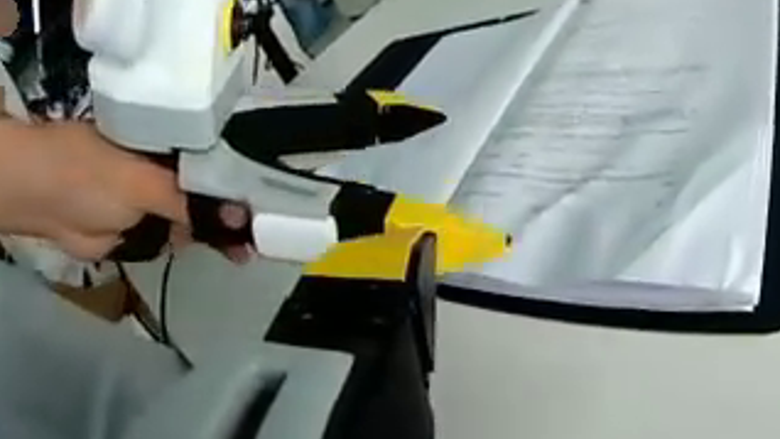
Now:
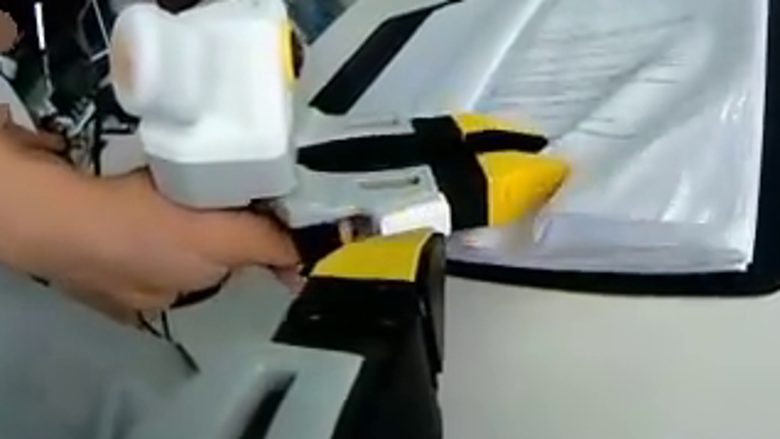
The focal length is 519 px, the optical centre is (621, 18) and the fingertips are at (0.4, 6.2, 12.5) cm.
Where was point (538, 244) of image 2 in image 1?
[551, 277]
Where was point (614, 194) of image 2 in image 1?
[625, 233]
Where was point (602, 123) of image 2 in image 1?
[613, 163]
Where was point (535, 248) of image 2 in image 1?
[550, 282]
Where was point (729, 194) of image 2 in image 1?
[737, 239]
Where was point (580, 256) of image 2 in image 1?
[593, 291]
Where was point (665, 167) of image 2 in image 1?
[674, 210]
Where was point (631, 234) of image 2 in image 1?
[642, 272]
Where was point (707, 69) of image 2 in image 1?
[717, 117]
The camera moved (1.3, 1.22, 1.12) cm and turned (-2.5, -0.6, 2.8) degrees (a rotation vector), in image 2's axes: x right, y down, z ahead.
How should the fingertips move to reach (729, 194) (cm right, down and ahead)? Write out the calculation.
Same point in image 1: (737, 239)
Lens distortion: too large to triangulate
Depth by eye: about 18.8 cm
Right of the camera: about 4.1 cm
Down from the camera: about 6.8 cm
From the fingertips = (right, down, depth) - fingertips = (4.1, 6.8, 18.8) - (0.4, 6.2, 12.5) = (3.7, 0.6, 6.3) cm
Is that point where the fingertips would close? no
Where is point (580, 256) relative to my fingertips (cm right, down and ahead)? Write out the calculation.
Same point in image 1: (593, 291)
Lens distortion: too large to triangulate
Depth by eye: about 19.5 cm
Right of the camera: about -1.7 cm
Down from the camera: about 9.7 cm
From the fingertips = (right, down, depth) - fingertips = (-1.7, 9.7, 19.5) - (0.4, 6.2, 12.5) = (-2.1, 3.5, 7.0) cm
Is that point where the fingertips would close? no
